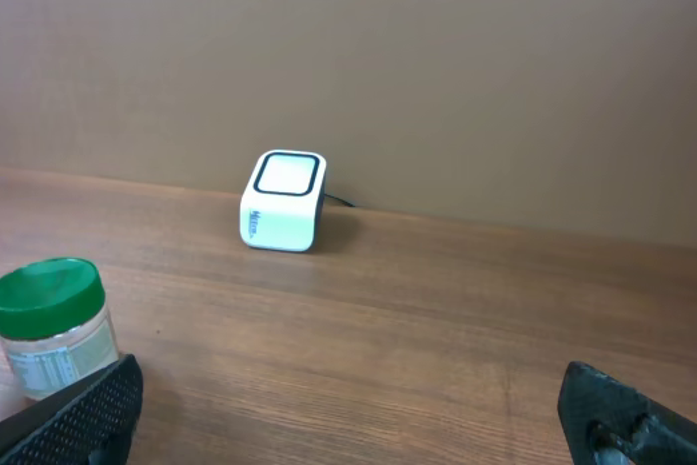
I need to move sideways to line up with the small green-lidded jar, and the move is 0.19 m left.
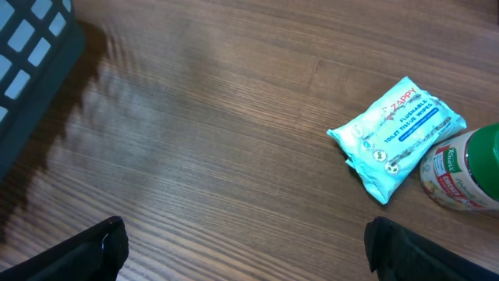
I need to move sideways to line up with the wipes pack, and the move is 0.13 m right.
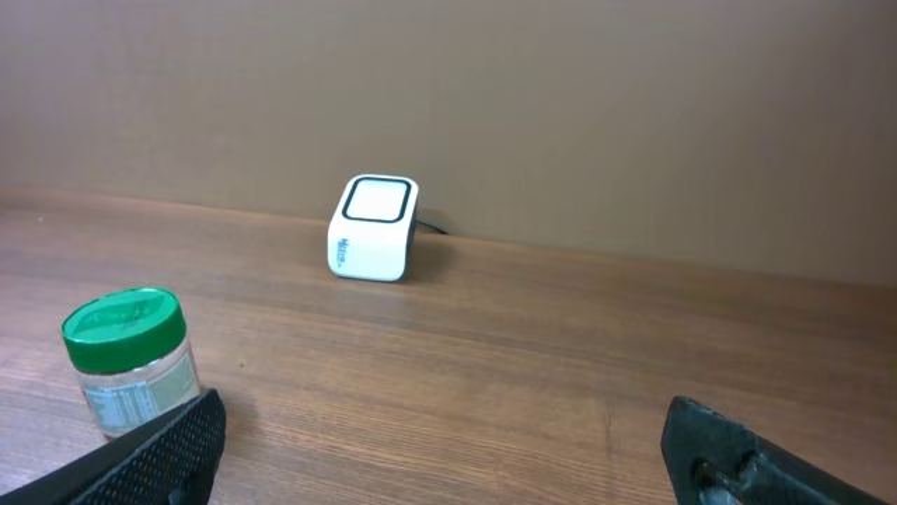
I need to move sideways to line up with the small green-lidded jar, and the move is 0.19 m left.
